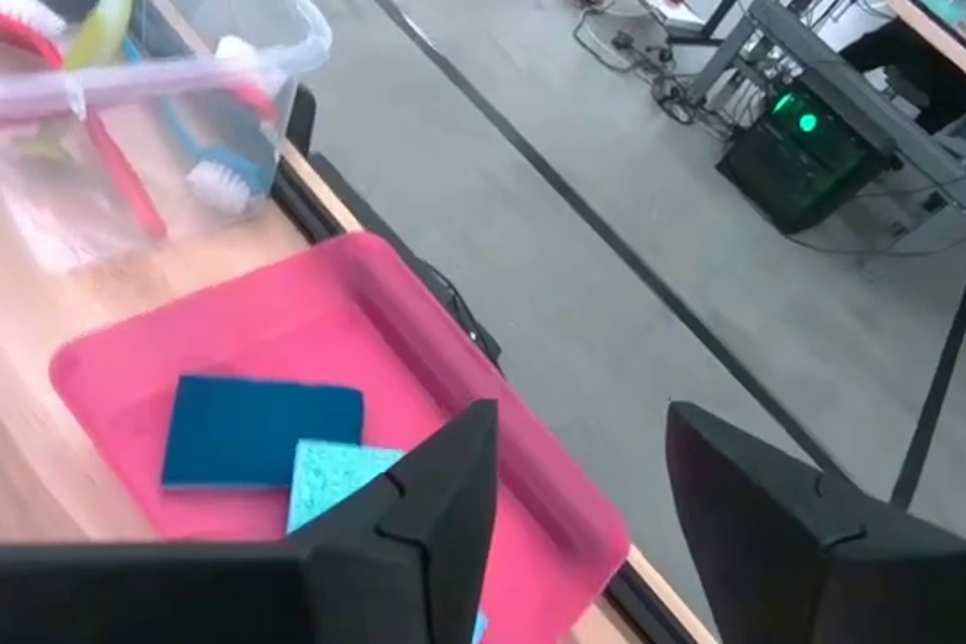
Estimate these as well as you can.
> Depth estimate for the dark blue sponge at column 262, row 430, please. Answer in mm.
It's 330 millimetres away.
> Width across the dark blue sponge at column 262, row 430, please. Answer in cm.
Looks like 6.3 centimetres.
